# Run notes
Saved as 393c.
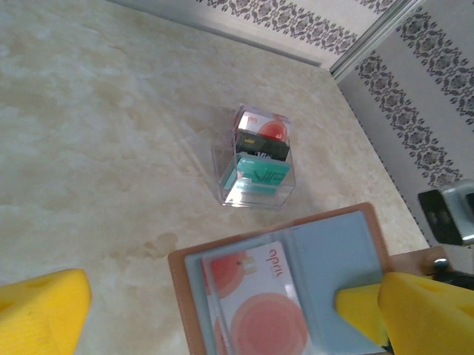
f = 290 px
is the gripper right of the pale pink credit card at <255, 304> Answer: No
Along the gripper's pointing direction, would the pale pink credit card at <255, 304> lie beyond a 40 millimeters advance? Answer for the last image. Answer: Yes
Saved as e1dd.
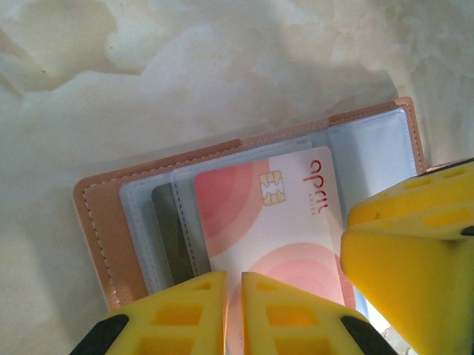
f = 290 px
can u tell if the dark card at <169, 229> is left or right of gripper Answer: left
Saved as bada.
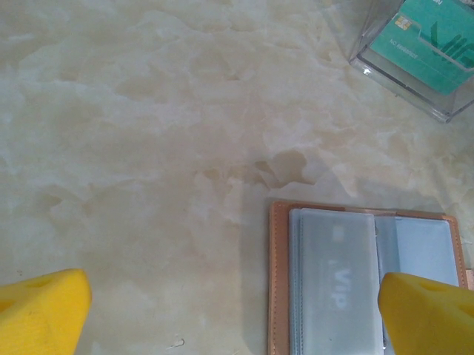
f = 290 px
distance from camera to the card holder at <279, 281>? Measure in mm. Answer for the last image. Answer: 181
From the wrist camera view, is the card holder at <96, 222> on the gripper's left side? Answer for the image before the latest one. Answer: Yes
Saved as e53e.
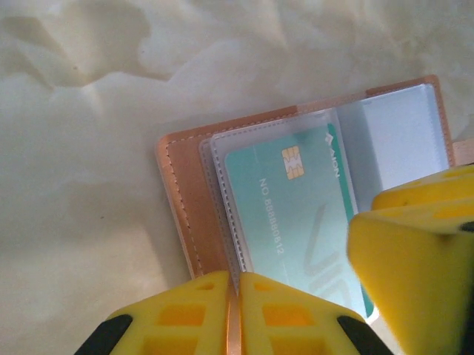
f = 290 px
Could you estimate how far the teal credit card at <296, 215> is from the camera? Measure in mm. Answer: 109
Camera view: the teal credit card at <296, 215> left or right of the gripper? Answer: right
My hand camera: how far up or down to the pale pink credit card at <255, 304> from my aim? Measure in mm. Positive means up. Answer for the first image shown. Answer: -94
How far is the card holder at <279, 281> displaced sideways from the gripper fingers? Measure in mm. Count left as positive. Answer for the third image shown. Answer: -29
